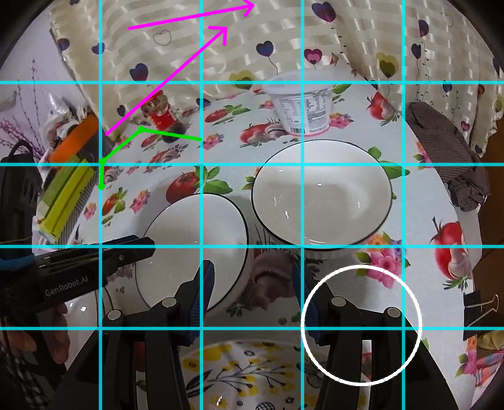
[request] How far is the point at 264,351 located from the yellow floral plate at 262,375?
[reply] 1.6 inches.
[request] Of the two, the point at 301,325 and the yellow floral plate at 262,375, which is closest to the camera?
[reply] The yellow floral plate at 262,375.
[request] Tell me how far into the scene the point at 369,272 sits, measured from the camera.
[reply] 5.9 inches.
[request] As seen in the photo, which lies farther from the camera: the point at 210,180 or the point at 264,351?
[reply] The point at 210,180.
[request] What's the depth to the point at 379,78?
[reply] 13.6 inches.
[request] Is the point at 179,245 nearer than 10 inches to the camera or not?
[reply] Yes.
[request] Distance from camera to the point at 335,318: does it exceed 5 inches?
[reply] No.
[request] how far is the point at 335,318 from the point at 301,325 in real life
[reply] 3.7 inches.
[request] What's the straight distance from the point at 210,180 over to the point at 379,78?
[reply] 20.7 inches.
